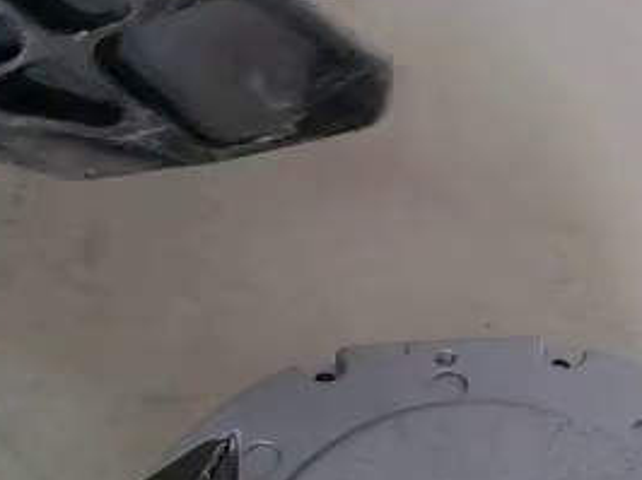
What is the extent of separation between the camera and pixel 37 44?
79mm

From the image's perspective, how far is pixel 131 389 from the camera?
0.446ft

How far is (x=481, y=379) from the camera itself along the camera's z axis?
113mm

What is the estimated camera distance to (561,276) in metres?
0.156

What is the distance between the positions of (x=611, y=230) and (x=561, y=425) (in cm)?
6.7

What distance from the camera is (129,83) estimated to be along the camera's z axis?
3.26 inches

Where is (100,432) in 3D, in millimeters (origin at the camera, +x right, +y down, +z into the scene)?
(-30, 27, 131)

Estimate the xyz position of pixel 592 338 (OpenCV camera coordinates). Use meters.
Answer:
(0.043, 0.016, 0.148)

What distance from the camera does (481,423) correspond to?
105mm

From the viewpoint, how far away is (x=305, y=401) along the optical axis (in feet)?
0.369

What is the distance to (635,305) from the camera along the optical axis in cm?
15.3

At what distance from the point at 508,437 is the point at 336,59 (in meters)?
0.045

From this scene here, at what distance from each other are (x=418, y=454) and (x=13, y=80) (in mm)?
55

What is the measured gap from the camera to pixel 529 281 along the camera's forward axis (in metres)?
0.155

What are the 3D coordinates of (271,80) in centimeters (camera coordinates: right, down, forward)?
(-0.4, -1.4, 8.9)
